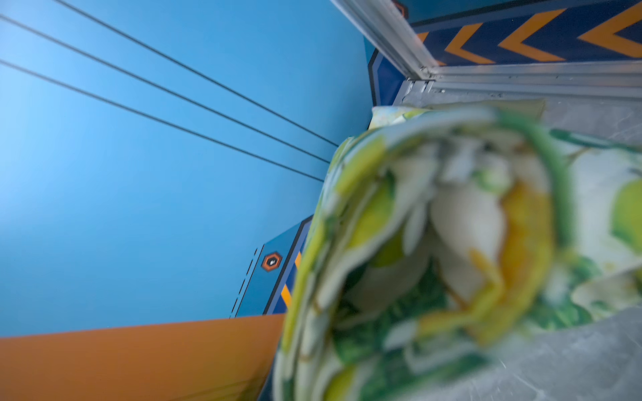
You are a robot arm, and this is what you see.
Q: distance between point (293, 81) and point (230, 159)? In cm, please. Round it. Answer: 15
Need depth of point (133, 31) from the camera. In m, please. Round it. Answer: 0.25
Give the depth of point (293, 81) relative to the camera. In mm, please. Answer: 362
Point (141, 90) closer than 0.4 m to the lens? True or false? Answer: True
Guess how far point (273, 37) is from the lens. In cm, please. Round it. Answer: 33
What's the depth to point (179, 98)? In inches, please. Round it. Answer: 12
